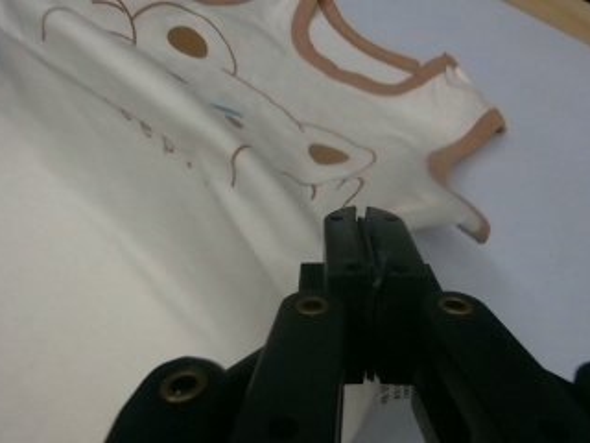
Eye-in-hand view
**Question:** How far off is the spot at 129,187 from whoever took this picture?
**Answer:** The spot at 129,187 sits about 21.0 cm away.

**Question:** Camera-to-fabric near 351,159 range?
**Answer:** That's 21.9 cm.

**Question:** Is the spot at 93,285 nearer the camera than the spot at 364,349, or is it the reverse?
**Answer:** The spot at 364,349, it seems.

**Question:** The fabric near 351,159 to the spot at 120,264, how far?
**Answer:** It comes to 12.8 cm.

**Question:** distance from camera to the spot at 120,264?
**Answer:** 19.5 cm, roughly.

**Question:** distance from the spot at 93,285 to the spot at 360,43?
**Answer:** They're about 22.5 cm apart.

